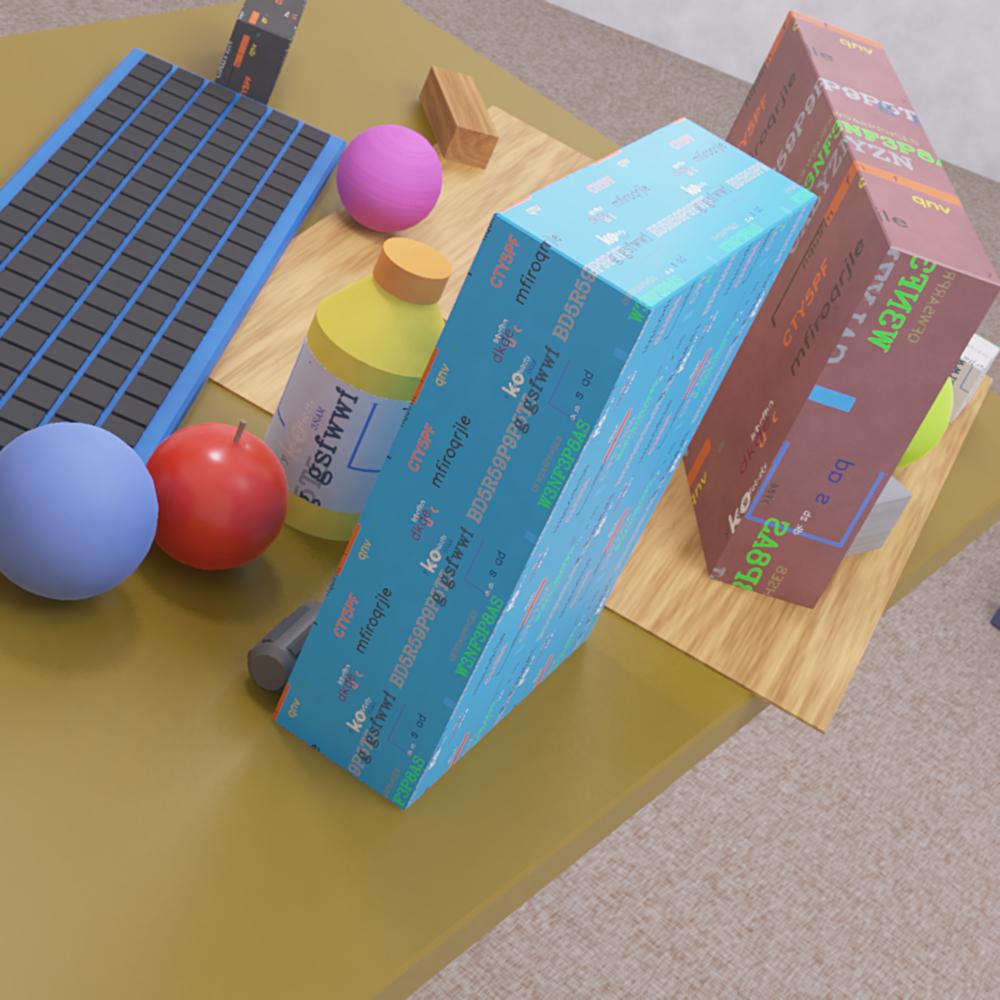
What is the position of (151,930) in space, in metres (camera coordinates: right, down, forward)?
(-0.114, 0.141, 0.738)

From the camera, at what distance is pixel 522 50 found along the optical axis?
3.624 metres

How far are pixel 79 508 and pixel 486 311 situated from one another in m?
0.175

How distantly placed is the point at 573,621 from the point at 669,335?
0.188 m

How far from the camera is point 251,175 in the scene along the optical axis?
1177 mm

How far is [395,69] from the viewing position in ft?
4.647

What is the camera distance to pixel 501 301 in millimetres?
746

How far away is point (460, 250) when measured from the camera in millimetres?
1238

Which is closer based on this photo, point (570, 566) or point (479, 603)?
point (479, 603)

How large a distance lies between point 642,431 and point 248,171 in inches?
16.81

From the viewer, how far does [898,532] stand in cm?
116.8

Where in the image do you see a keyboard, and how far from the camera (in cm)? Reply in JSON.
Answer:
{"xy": [144, 248], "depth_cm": 107.0}

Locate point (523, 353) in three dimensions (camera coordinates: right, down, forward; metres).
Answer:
(0.008, -0.049, 0.749)

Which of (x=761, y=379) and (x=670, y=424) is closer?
(x=670, y=424)

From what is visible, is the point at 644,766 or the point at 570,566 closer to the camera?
the point at 570,566

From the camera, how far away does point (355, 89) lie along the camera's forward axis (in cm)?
136.6

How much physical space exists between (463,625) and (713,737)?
21.5cm

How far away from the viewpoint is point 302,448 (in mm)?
943
